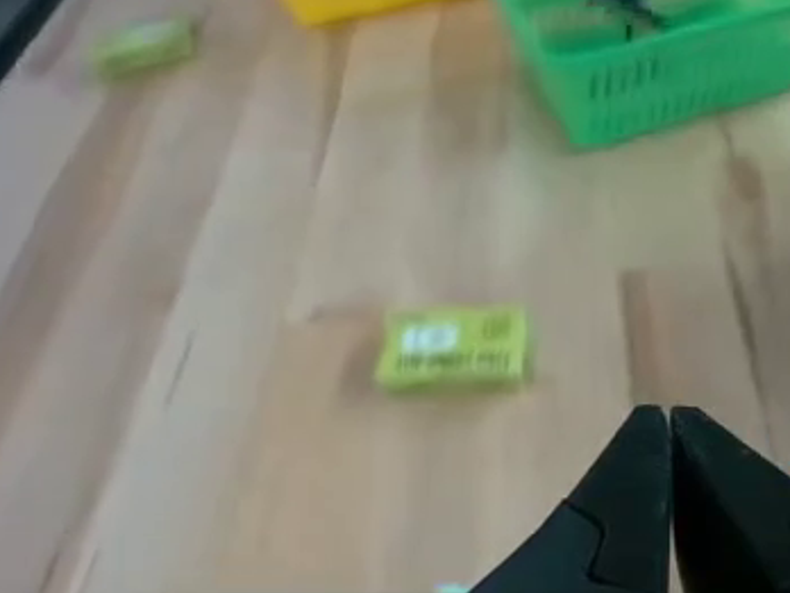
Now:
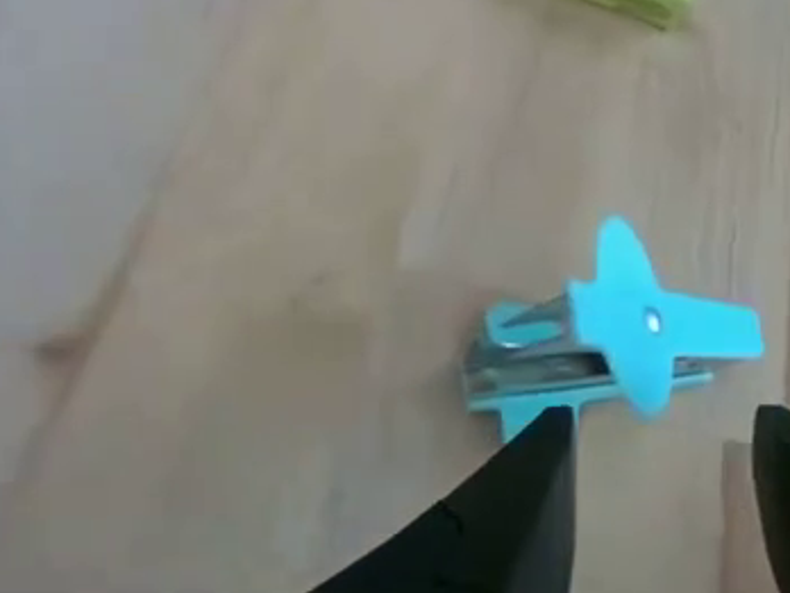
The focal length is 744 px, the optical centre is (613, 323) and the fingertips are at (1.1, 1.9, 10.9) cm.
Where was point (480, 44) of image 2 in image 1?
[393, 453]
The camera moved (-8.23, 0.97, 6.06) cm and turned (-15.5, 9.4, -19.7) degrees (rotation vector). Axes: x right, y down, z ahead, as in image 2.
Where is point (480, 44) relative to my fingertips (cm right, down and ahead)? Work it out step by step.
In image 1: (393, 453)
Lens distortion: small
With the camera's turn undone = (393, 453) rotated by (15.5, -9.4, 19.7) degrees = (254, 146)
Shift in x = 254 − 480 = -226 px
Pixels from centre = 254 − 613 = -359 px
Depth = (focal length × move right − pixels from centre × move ahead) / shift = (744 × (-8.23) − (-359) × 6.06) / (-226) = (-6123.12 − (-2175.54)) / (-226) = -3947.58 / (-226) = 17.5 cm
Right of the camera = (x − centre x) × depth / focal length = (480 − 613) × 17.5 / 744 = -3.1 cm
Down from the camera = (y − centre y) × depth / focal length = (44 − 323) × 17.5 / 744 = -6.6 cm
Offset = (right, down, depth) − fingertips = (-3.1, -6.6, 17.5) − (1.1, 1.9, 10.9) = (-4.2, -8.5, 6.6) cm
Between the fingers? no
